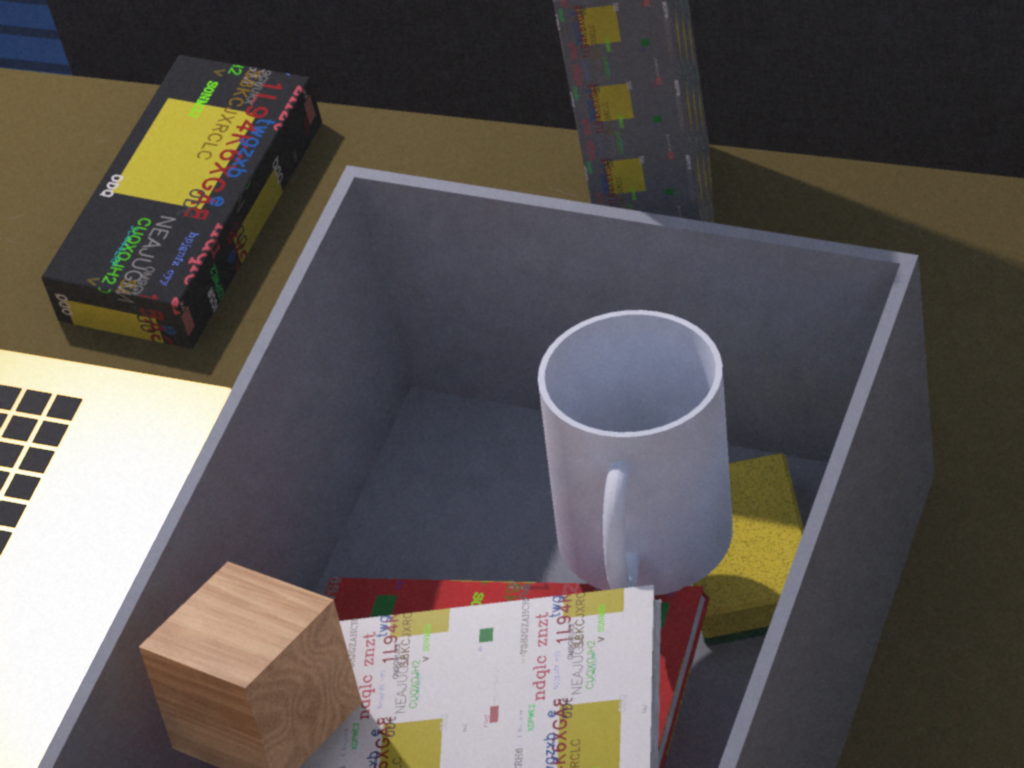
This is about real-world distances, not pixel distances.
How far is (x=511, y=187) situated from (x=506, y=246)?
8.69 inches

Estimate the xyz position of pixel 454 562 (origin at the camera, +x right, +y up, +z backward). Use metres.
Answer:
(-0.030, -0.093, -1.618)

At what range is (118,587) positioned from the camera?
1629 mm

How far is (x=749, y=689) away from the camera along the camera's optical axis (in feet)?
4.39

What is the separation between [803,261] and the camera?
1506mm

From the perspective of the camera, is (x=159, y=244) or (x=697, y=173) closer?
(x=697, y=173)

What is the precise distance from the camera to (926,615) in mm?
1556

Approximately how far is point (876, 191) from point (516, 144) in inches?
8.51

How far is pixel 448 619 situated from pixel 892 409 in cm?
24.0

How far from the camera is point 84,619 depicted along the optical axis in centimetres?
161.9

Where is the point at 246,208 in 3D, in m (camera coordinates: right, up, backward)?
(-0.152, 0.101, -1.776)

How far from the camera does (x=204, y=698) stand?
1.37m

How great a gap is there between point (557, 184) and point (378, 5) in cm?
40.2

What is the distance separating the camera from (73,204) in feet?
6.03

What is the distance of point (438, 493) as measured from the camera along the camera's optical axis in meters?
1.65

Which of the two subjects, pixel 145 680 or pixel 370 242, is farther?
pixel 370 242

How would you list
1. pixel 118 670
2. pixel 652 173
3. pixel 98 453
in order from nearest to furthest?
1. pixel 118 670
2. pixel 652 173
3. pixel 98 453

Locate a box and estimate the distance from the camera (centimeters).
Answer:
[183, 201], 177.0 centimeters
